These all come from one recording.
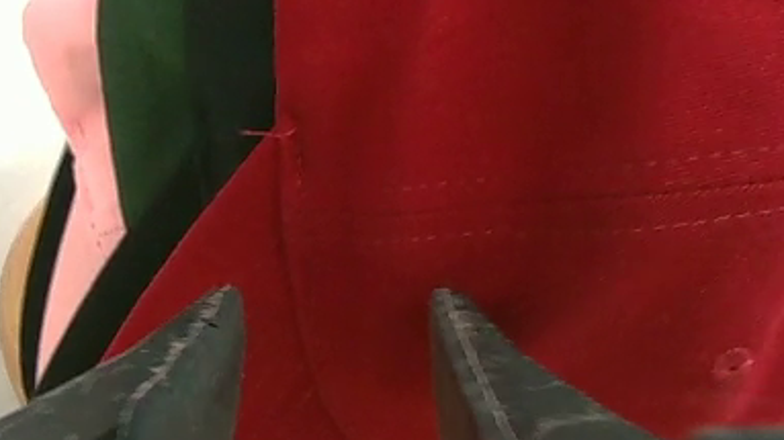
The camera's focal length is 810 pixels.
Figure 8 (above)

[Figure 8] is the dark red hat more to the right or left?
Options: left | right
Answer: right
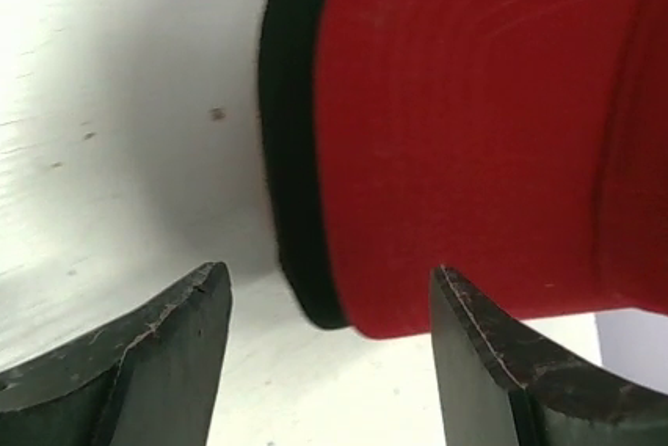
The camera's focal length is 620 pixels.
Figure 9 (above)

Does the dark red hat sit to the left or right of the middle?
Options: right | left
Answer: right
